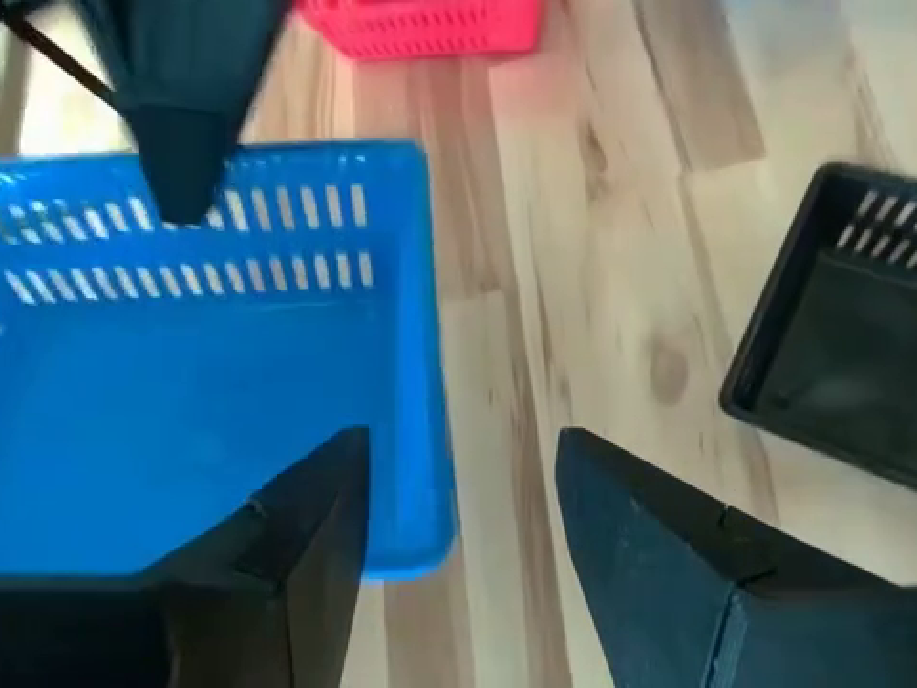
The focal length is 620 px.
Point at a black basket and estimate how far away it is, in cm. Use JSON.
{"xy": [879, 369], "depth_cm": 26.9}
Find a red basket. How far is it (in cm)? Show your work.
Location: (383, 29)
Opposite edges: (318, 29), (537, 29)
Size in the image = 537 - 318 = 219 px
True size ≈ 13.3 cm
Distance = focal length * true size / size in the image = 620 * 13.3 / 219 = 37.7 cm
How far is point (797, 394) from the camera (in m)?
0.28
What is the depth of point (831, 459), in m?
0.27
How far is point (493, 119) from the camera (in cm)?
36.9
